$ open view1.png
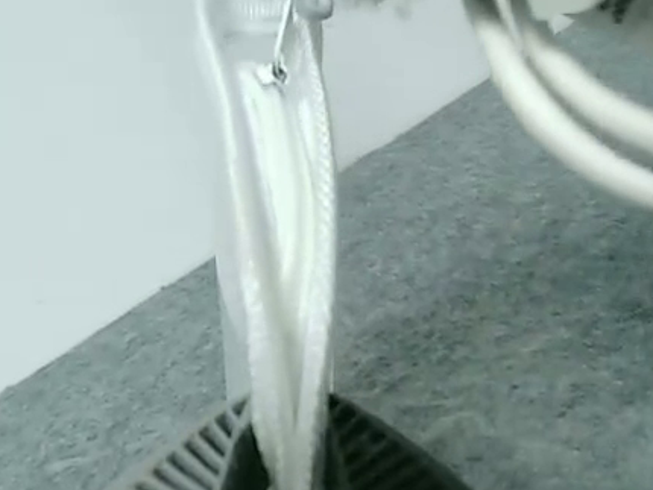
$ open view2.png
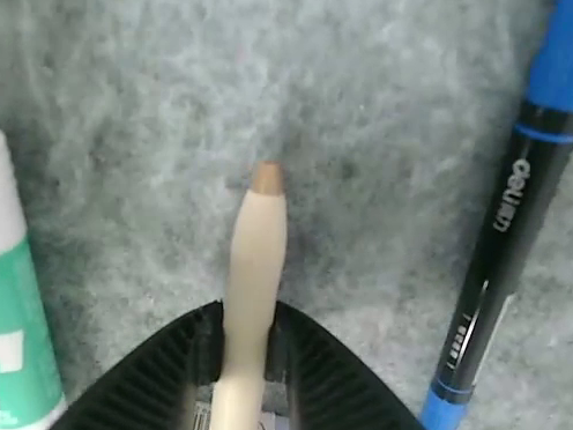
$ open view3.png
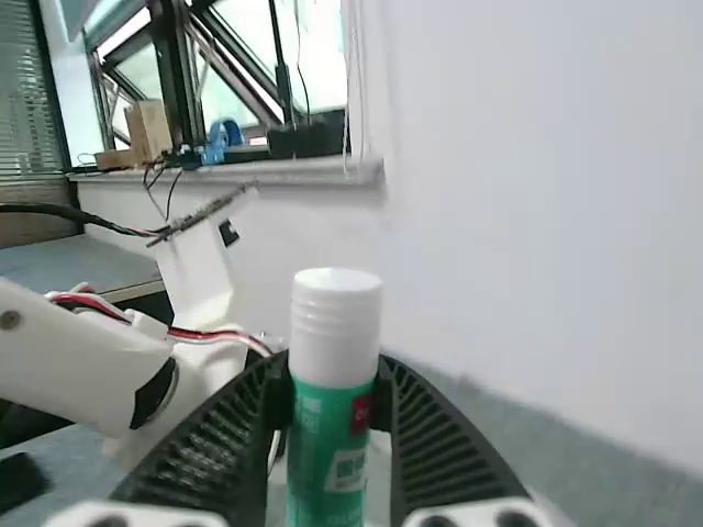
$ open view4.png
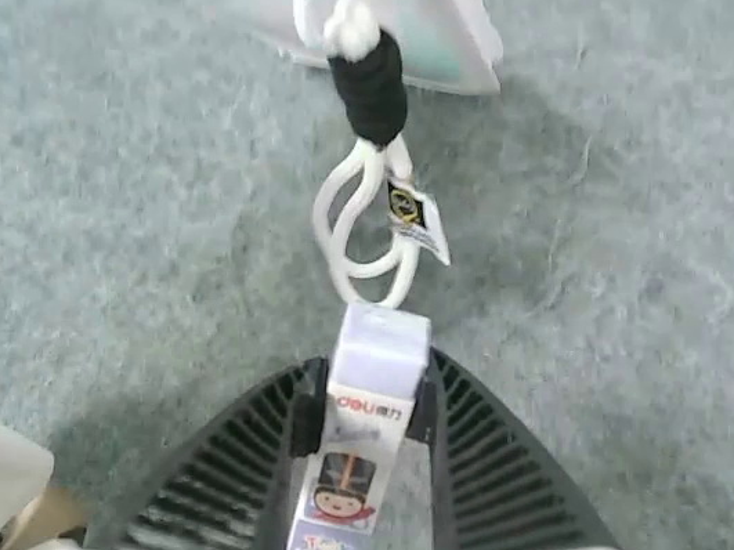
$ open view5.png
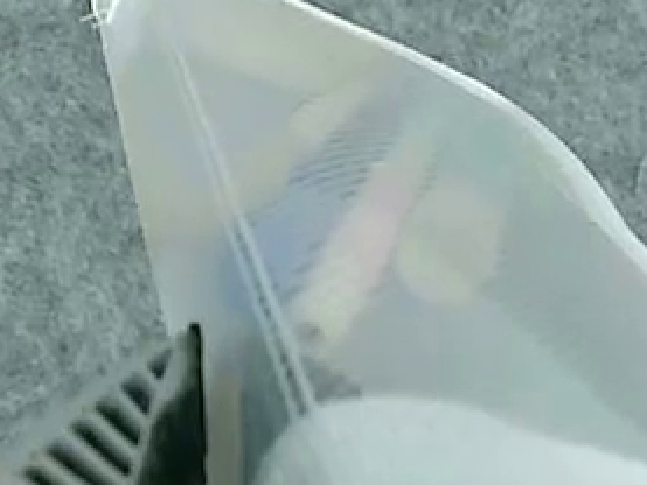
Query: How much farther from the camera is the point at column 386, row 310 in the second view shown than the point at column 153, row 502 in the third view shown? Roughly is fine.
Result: 5 cm
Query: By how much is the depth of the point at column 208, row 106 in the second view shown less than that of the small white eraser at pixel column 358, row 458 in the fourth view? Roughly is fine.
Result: 2 cm
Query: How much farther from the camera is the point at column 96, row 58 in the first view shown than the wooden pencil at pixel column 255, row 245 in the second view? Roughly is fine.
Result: 33 cm
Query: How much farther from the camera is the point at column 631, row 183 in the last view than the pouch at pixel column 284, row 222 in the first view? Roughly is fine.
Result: 21 cm
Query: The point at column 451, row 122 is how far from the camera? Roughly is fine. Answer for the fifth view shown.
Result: ~30 cm
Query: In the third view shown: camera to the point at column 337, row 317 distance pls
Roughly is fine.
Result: ~11 cm
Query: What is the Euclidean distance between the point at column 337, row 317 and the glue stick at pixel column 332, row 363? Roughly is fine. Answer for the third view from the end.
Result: ~1 cm
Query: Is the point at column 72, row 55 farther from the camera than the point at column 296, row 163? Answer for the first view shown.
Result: yep
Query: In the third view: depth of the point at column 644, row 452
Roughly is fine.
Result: ~44 cm
